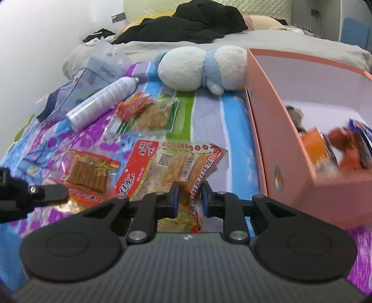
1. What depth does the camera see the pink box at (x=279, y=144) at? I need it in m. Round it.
0.13 meters
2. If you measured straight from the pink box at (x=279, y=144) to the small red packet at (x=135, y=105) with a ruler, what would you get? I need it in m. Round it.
0.31 meters
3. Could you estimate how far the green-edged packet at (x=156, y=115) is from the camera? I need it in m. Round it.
0.33 meters
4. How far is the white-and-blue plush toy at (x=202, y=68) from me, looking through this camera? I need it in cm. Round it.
35 centimeters
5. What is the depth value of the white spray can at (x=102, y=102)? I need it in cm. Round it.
37 centimeters
